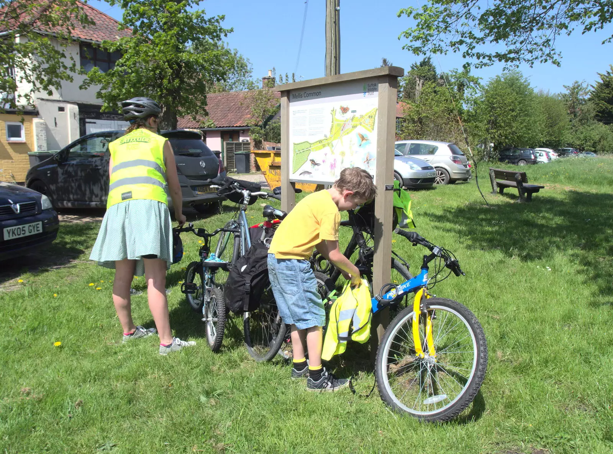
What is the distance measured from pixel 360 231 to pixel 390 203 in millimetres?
503

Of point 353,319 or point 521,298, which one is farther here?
point 521,298

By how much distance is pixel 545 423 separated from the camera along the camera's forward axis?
2846mm

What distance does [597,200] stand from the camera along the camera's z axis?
12344mm

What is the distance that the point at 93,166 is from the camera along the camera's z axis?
964 centimetres

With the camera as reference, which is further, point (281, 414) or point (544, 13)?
point (544, 13)

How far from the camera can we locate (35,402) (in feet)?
10.3

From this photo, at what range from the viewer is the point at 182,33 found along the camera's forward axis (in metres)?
12.4

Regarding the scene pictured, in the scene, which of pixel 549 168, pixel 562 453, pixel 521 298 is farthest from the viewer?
pixel 549 168

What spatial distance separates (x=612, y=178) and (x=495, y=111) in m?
18.8

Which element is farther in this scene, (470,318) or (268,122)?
(268,122)

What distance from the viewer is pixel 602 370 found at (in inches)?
132

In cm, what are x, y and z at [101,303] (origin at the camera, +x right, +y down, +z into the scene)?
(-214, 80, 504)

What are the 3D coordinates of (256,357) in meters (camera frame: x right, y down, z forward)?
(-0.40, 1.04, 3.81)

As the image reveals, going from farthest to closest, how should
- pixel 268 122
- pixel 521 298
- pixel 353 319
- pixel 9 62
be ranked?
pixel 268 122
pixel 9 62
pixel 521 298
pixel 353 319

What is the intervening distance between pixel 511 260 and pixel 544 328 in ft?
7.57

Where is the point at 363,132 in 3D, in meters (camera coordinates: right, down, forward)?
(0.41, -0.69, 3.53)

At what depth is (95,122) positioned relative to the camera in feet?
75.7

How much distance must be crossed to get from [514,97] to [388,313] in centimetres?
3662

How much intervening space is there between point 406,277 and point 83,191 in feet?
26.0

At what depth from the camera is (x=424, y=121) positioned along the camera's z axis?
1136 inches

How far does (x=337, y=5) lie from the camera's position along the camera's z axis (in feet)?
25.6

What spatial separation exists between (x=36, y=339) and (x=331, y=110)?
10.4 feet
